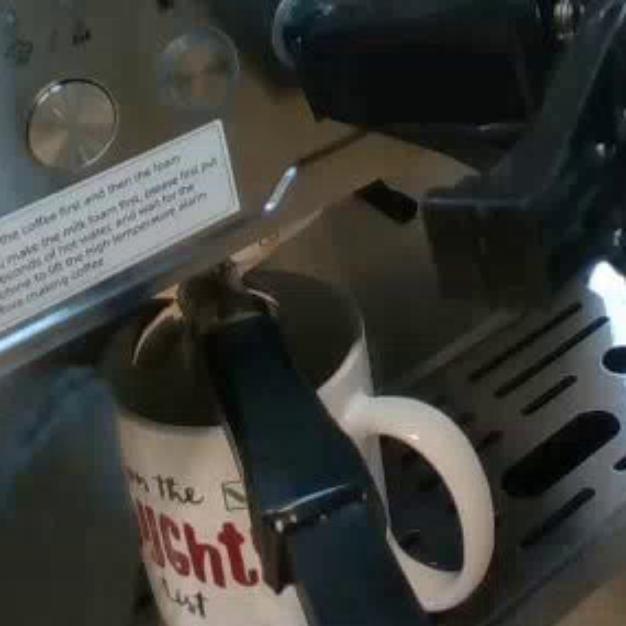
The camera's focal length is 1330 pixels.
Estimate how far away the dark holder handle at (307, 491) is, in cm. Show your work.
Physical size ~ 2.6 cm
Endpoints: (251, 514), (367, 468)
Size in pixels = sqrt((367 - 251)**2 + (514 - 468)**2) = 125 px
Depth = focal length * physical size / size in pixels = 1330 * 2.6 / 125 = 27.7 cm
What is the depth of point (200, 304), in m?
0.34
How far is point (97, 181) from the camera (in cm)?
27.9
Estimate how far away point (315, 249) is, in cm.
47.3
